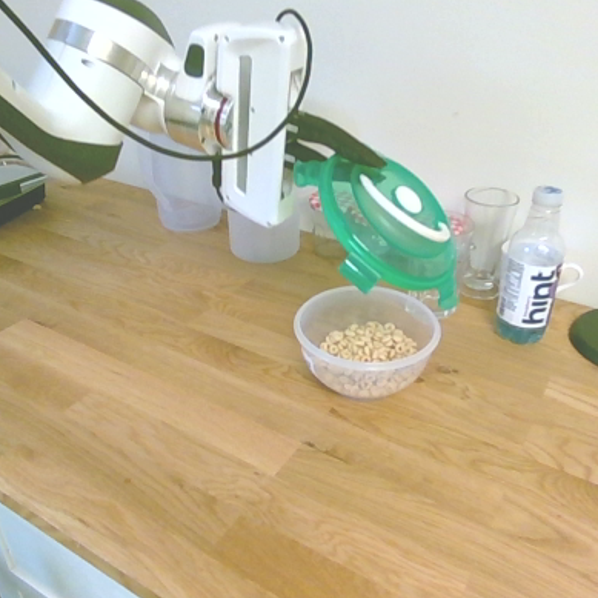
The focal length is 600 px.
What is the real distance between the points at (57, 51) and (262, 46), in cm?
17.9
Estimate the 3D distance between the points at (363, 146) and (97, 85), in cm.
24.4
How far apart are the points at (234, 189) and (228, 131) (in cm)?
6.6
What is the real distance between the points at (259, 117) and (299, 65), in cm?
6.1
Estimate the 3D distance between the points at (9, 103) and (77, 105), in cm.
8.1
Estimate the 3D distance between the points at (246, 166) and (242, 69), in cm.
9.6
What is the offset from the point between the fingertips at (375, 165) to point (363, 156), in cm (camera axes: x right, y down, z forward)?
-1.2, -0.6, -1.1
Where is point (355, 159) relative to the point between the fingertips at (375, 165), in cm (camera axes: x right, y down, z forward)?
-1.9, -0.5, -0.5
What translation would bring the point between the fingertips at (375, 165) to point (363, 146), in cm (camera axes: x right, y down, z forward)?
-1.1, -1.7, 0.2
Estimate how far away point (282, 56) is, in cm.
53.0
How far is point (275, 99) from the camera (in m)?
0.56
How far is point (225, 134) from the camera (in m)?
0.60
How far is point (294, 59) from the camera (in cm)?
54.4
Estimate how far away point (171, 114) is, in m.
0.60
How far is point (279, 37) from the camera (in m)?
0.52
